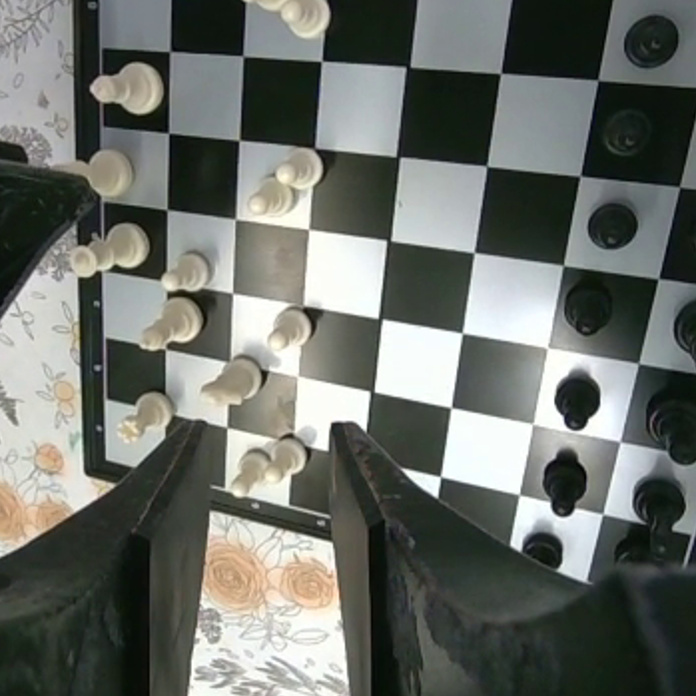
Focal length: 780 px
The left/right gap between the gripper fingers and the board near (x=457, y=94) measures 2.7 inches right.
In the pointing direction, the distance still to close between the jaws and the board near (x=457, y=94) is 6.4 inches.
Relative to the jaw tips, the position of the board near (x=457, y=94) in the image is higher.
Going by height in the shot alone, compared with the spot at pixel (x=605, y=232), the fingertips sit lower.
